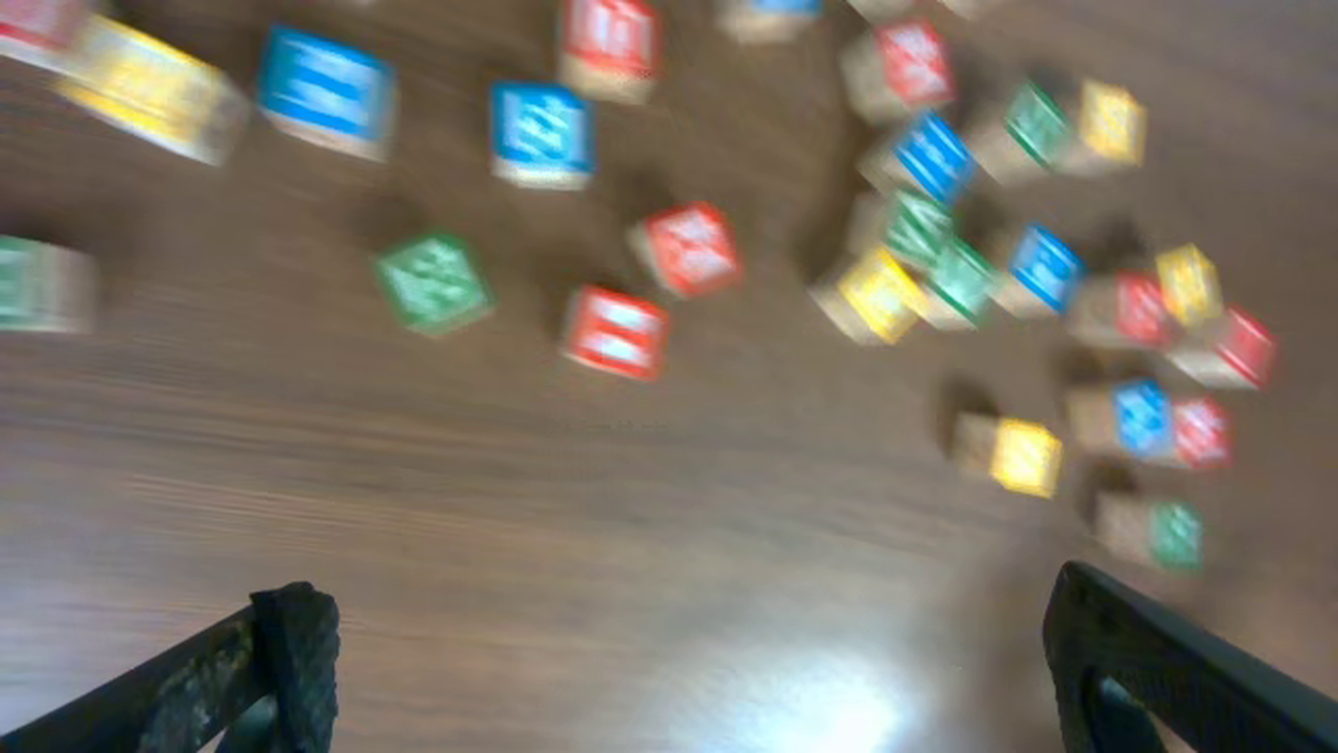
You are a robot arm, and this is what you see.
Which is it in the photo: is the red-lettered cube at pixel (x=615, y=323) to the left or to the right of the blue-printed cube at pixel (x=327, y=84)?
right
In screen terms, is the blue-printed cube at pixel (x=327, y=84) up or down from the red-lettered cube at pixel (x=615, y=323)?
up
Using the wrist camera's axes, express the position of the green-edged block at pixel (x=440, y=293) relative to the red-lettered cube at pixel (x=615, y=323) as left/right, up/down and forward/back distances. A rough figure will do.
left by 7 centimetres; up by 1 centimetre; back by 2 centimetres
